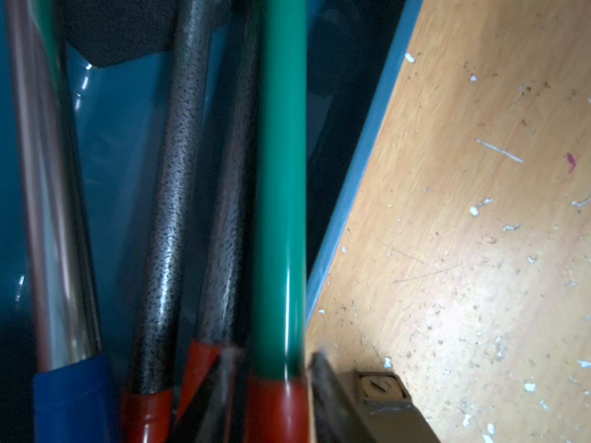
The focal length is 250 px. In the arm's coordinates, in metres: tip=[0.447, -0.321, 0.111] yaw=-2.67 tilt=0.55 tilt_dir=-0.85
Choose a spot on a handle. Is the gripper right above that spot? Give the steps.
Handle: at (75, 394)
Going straight down, the gripper lands at: (280, 300)
Error right in the image ≈ -0.069 m
Error up in the image ≈ -0.011 m
Image right, in the arm's axes = (cos(yaw), sin(yaw)) = (cos(-2.67), sin(-2.67)) = (-0.891, -0.454)
Image up, in the arm's axes = (-sin(yaw), cos(yaw)) = (0.454, -0.891)
Move = error right × image right + error up × image up = -0.069 × (-0.891, -0.454) + (-0.011) × (0.454, -0.891) = (0.056, 0.041) m
New position = tip + move = (0.447, -0.321) + (0.056, 0.041) = (0.503, -0.280) m
Distance to move = √(0.056² + 0.041²) = 0.069 m
Lined up (within 0.02 m)? 0.069 ≥ 0.02, so no
